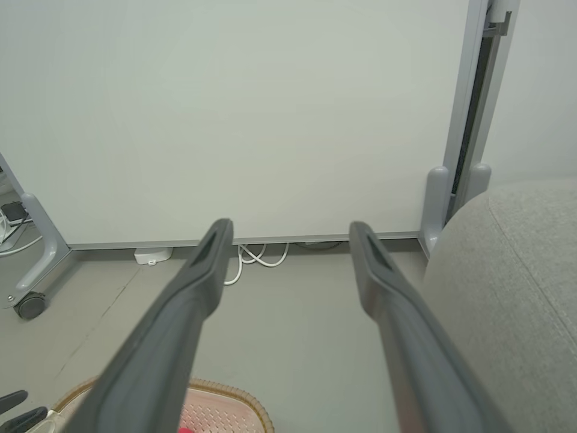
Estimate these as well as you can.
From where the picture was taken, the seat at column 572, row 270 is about 207 millimetres away.
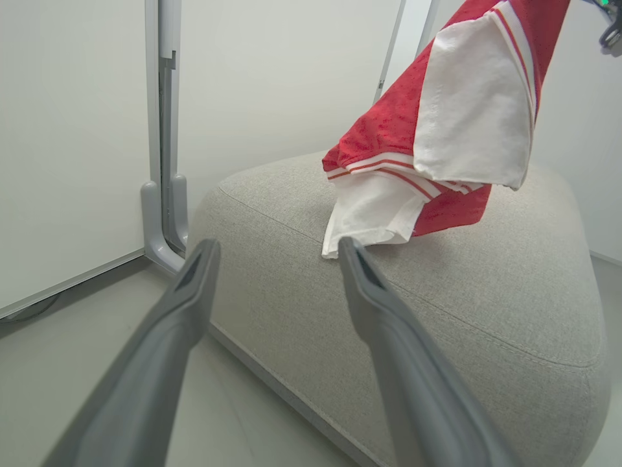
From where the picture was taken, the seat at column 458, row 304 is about 322 millimetres away.
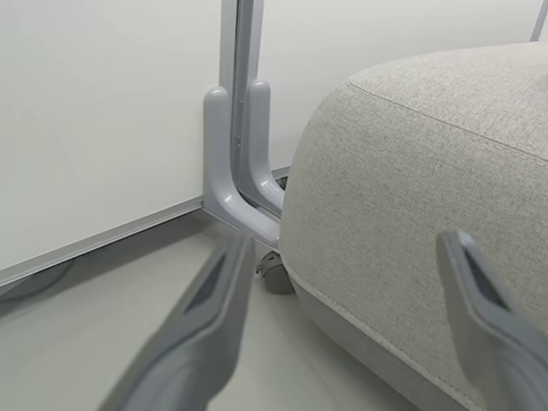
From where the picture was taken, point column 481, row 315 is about 73 millimetres away.
